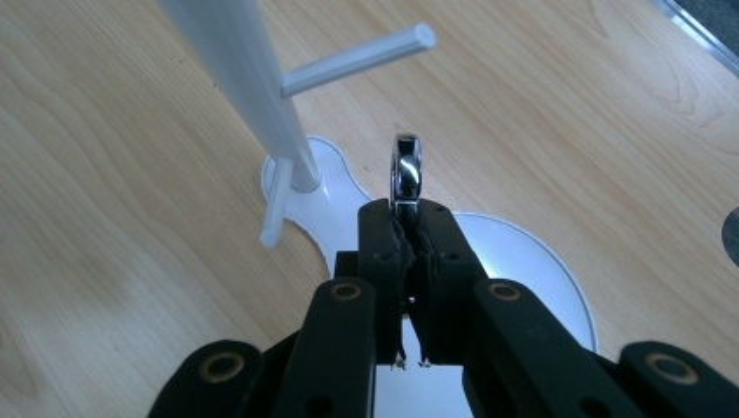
[request] Estimate the camera's range to the spot at pixel 469,305. Measure in centimeters. Roughly is fine.
[reply] 7 cm
[request] Not the pixel distance, the real one: how far is the spot at pixel 609,152 from the spot at pixel 584,119 (centimeters)? Roughly is fine.
[reply] 3 cm
[request] Estimate the camera's range to the spot at pixel 609,152. Measure in centimeters. Roughly is fine.
[reply] 26 cm
